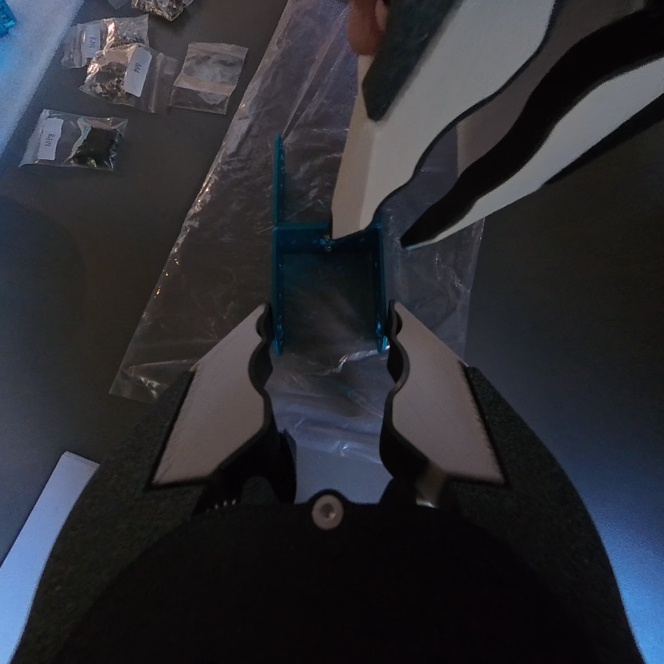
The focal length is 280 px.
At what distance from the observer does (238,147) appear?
182 millimetres

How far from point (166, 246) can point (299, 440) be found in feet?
0.449

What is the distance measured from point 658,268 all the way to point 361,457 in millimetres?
209

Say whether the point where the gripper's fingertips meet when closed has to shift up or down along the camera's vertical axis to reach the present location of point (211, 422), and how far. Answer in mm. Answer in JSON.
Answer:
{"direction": "down", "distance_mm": 38}

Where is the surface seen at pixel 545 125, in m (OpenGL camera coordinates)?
(0.067, 0.065, -0.087)

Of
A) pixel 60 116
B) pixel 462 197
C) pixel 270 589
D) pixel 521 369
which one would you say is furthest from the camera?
pixel 60 116

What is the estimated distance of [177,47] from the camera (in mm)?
199

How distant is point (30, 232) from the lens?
0.166 m

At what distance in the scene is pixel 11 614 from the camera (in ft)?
0.407

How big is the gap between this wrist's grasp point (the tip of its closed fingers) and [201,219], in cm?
9.8

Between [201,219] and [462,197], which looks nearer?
[462,197]

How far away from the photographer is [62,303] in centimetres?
15.7

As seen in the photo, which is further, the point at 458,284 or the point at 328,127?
the point at 328,127

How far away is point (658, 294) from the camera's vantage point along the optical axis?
0.537ft

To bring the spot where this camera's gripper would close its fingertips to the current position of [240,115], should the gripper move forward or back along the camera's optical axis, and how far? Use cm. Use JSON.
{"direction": "forward", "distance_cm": 3.5}

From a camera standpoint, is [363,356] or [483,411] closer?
[483,411]

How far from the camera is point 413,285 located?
0.163m

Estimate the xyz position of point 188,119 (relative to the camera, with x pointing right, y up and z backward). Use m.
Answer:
(-0.096, 0.142, -0.186)

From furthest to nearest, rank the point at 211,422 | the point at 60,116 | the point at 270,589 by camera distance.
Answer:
the point at 60,116, the point at 211,422, the point at 270,589

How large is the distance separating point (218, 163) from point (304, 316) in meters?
0.117

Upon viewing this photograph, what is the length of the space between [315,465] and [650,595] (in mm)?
168

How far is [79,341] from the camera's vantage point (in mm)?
153

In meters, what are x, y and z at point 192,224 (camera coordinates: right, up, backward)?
(-0.085, 0.065, -0.169)

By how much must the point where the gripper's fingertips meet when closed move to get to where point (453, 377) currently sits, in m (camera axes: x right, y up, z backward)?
(0.038, -0.029, 0.065)

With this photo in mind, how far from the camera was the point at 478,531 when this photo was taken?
0.049m

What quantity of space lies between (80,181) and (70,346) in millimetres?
106

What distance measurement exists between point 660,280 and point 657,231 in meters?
0.033
